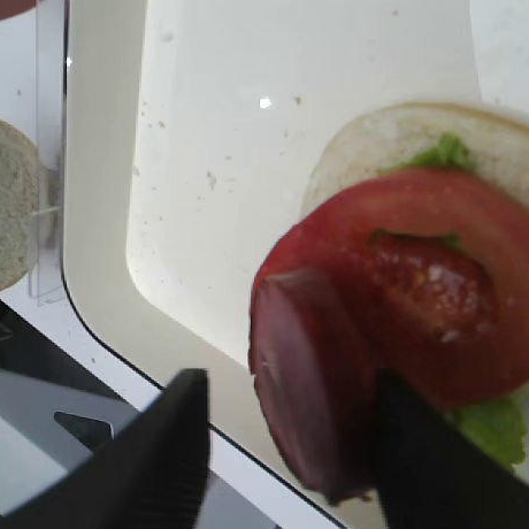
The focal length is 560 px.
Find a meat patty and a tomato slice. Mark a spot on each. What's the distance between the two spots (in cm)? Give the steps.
Meat patty: at (312, 380), depth ≈ 11.0 cm
Tomato slice: at (462, 298), depth ≈ 12.6 cm
Offset in the image plane ≈ 3.7 cm
Depth offset = 12.6 - 11.0 = 1.6 cm
Distance = √(offset in the image plane² + depth offset²) = √(3.7² + 1.6²) = 4.0 cm
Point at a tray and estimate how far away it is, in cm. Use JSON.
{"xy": [105, 174], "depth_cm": 21.1}
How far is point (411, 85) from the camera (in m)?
0.146
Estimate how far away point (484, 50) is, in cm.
13.4
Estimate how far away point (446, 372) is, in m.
0.132
